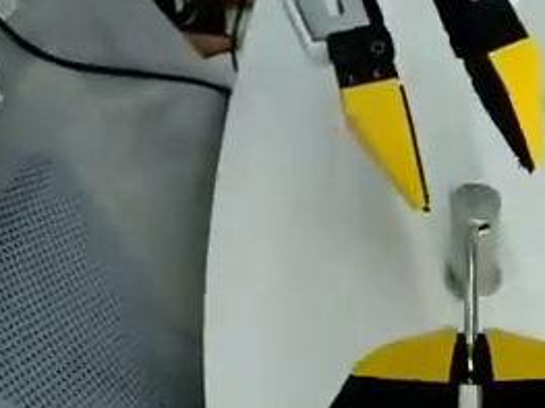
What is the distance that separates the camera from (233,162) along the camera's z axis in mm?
307

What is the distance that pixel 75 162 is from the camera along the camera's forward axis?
25.8 cm

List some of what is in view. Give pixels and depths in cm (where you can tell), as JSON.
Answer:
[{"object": "cotter pin", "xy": [469, 295]}, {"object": "metal pin", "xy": [477, 232], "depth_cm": 15.0}]

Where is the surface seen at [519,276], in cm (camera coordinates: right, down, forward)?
(11.5, 3.9, 18.7)

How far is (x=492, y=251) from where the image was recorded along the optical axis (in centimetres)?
16.3

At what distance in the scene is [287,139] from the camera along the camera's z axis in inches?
11.98

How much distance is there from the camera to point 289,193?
0.892ft

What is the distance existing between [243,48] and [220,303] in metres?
0.262

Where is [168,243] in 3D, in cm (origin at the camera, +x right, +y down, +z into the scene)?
(-7.0, 2.7, 28.5)

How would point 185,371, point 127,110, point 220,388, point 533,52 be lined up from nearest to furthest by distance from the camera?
point 533,52 < point 220,388 < point 185,371 < point 127,110

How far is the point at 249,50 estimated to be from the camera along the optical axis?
403mm

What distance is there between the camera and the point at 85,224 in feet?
0.822

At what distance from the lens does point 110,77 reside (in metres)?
0.293

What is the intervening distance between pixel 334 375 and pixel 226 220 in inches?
4.72

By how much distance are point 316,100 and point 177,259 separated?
6.01 inches

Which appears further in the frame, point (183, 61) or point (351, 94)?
point (183, 61)

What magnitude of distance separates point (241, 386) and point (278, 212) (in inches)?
4.16

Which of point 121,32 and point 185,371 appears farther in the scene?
point 121,32
